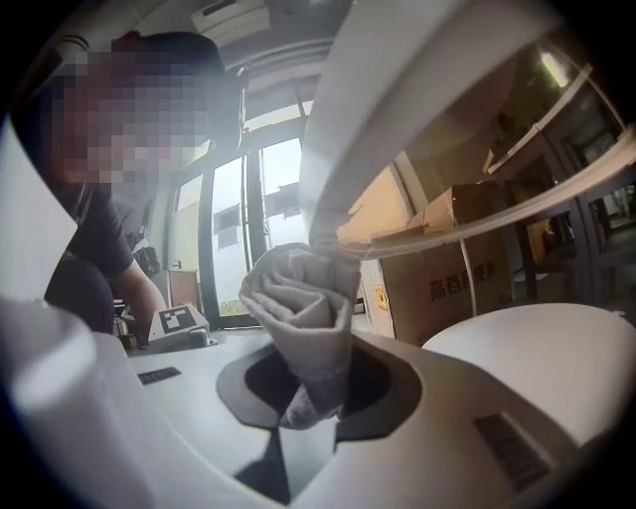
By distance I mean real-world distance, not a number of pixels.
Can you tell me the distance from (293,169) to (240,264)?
4.408ft

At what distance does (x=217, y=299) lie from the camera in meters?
1.614

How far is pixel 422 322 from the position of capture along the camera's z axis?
0.448 meters

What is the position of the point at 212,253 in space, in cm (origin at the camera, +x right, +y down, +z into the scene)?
(-142.1, -2.0, 170.0)

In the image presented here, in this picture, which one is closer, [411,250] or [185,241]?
[411,250]

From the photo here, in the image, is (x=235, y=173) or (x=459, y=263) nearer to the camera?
(x=459, y=263)

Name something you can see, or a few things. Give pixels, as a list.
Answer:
- thin leg [469, 279]

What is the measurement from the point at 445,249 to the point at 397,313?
308 mm

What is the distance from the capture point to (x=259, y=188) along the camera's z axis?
5.652 feet

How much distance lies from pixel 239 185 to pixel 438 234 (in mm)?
2214

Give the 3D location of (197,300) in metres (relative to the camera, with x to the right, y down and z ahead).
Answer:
(-1.556, 0.576, 1.523)

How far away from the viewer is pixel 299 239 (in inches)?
63.25

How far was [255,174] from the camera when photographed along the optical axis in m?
1.768

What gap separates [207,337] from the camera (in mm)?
179

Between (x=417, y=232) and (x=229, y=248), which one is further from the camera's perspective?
(x=229, y=248)

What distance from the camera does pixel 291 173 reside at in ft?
5.720

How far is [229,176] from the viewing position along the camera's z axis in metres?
1.862

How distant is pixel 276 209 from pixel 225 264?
936 millimetres
